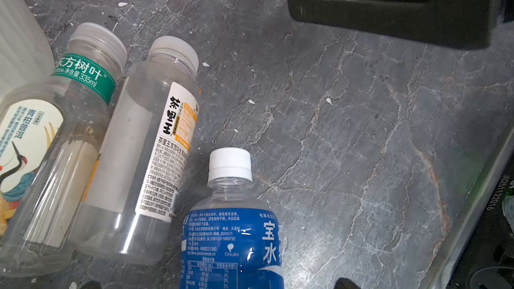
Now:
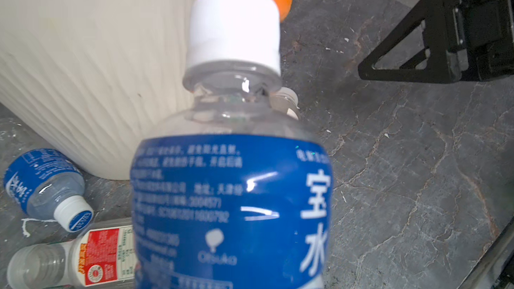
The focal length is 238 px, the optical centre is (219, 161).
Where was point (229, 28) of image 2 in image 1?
moved
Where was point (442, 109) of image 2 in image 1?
[397, 54]
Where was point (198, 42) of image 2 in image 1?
moved
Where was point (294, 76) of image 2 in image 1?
[201, 8]
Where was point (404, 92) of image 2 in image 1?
[353, 30]
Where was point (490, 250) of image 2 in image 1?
[440, 251]
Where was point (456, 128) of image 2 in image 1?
[412, 81]
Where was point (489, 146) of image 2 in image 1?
[446, 105]
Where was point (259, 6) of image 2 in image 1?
moved
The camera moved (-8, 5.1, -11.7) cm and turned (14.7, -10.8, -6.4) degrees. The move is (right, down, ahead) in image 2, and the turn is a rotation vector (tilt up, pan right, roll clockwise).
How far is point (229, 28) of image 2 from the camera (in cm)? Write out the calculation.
Match in image 1: it moved, so can't triangulate
Depth by eye ~ 7.0 cm
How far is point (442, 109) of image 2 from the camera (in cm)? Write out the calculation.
Match in image 1: (397, 54)
Lens distortion: small, but non-square pixels can throw off triangulation
Depth by eye ~ 35.4 cm
